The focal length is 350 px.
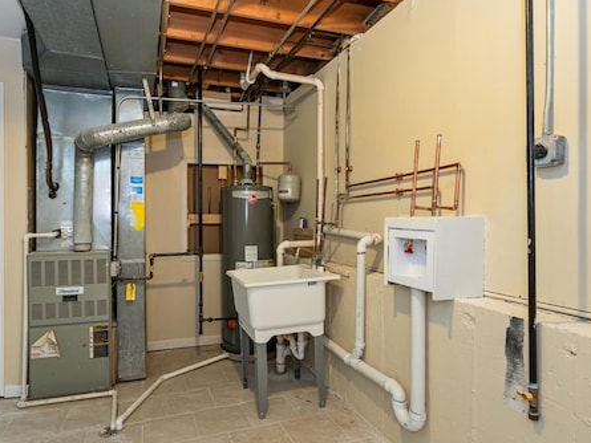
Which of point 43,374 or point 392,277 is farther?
point 43,374

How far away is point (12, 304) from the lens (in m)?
2.27

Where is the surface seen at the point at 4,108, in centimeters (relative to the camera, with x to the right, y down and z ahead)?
(-206, -80, 222)

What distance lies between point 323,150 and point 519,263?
168cm

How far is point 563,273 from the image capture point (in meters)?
1.33

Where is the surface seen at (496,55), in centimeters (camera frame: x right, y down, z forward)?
(78, -67, 152)

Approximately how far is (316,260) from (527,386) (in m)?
1.50

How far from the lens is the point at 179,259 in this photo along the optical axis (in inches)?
133

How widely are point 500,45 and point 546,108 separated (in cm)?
36

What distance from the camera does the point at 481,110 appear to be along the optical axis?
1585 millimetres

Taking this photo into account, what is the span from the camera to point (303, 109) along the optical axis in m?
3.27

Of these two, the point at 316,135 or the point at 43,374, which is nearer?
the point at 43,374

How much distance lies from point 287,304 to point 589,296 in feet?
4.59

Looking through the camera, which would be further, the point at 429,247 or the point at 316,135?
the point at 316,135

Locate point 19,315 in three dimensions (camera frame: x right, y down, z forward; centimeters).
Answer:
(-198, 67, 229)

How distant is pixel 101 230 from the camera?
2552mm

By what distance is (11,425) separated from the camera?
6.37 ft

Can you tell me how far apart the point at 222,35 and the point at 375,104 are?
49.4 inches

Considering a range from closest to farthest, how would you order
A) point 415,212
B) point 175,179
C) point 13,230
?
point 415,212, point 13,230, point 175,179

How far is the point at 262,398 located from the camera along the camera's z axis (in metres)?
2.19

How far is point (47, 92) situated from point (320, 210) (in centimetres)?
224

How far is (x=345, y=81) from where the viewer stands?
8.41 ft

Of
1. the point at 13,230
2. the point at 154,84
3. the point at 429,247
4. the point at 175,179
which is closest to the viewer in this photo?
the point at 429,247
